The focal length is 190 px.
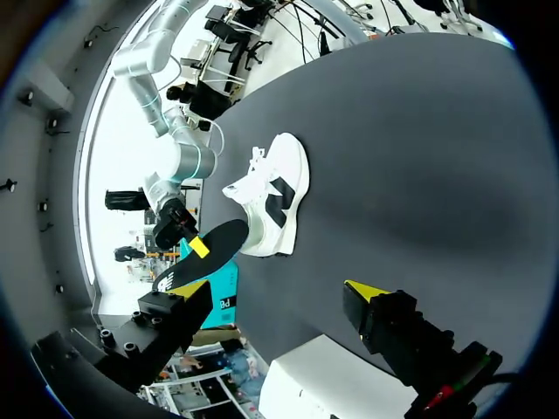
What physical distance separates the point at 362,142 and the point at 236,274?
59.5 cm

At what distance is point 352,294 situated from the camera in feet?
0.290

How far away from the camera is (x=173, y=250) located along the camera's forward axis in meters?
2.673

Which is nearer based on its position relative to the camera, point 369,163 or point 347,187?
point 369,163

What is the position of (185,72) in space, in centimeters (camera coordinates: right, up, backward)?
(-168.5, 259.2, -231.4)

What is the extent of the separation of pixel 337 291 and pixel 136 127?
3.501 meters

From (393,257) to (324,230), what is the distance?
151mm

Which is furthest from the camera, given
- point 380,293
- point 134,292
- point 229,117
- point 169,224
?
point 134,292

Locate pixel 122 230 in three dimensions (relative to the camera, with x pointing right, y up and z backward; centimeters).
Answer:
(-276.6, -29.6, -242.6)

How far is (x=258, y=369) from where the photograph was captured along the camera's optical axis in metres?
1.877

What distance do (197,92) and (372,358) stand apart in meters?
2.499

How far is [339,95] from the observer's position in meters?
0.326

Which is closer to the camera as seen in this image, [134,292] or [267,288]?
[267,288]

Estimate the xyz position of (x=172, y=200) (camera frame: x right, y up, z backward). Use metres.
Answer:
(-0.258, 0.034, -0.400)

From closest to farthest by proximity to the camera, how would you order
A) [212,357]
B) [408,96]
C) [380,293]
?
[380,293], [408,96], [212,357]

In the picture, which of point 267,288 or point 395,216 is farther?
point 267,288

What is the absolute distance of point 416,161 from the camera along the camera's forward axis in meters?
0.218

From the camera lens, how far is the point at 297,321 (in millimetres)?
406

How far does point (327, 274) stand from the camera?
1.146ft

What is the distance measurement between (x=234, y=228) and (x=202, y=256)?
0.284 feet

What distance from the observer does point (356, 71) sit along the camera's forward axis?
0.928 ft

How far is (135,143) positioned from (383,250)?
11.362ft

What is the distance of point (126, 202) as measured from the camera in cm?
173.7
